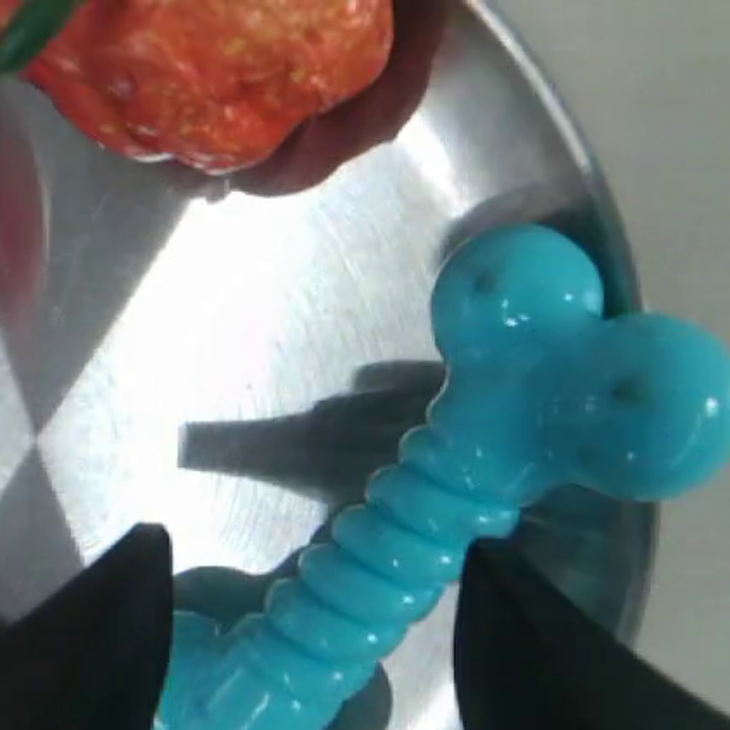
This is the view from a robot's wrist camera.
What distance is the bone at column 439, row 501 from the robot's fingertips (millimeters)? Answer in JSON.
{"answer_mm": 38}
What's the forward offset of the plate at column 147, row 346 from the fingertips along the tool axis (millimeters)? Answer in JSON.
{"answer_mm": 77}
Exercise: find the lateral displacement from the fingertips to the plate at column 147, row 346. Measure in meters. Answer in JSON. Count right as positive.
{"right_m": -0.034}
